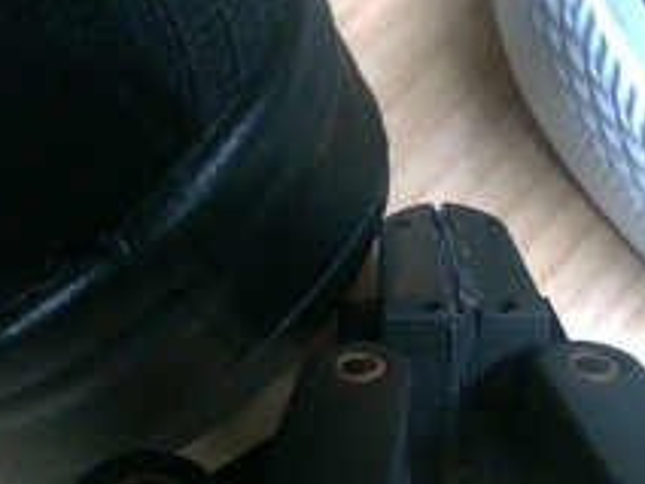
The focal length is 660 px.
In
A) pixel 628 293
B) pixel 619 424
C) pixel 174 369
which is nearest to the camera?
pixel 619 424

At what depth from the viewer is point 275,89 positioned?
0.252ft

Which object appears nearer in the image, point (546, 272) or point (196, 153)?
point (196, 153)

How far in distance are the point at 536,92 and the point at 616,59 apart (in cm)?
1.8

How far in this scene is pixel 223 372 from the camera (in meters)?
0.093

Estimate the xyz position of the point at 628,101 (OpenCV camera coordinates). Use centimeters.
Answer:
(4.3, -2.0, 8.9)

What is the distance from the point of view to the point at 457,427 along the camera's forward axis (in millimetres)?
81

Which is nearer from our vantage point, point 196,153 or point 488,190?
point 196,153

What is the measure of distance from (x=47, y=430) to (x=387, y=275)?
46mm

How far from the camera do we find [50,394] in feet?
0.258

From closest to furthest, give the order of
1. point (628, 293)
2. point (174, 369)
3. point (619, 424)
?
point (619, 424)
point (174, 369)
point (628, 293)

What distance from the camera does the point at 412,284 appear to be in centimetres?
8.1

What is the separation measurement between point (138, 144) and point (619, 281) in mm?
83

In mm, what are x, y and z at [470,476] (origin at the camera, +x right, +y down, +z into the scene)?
(19, 30, 83)

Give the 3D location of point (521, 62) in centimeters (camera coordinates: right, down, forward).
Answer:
(3.3, -3.0, 10.7)

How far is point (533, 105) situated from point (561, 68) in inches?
0.56

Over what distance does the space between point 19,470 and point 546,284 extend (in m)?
0.085

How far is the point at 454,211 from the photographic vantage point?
0.100 meters

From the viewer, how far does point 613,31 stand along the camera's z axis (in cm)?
8.8

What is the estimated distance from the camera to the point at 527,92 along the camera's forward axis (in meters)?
0.109

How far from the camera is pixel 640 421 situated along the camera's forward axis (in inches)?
2.40

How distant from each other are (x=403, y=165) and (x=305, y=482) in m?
0.075

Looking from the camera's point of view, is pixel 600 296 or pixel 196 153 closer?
pixel 196 153
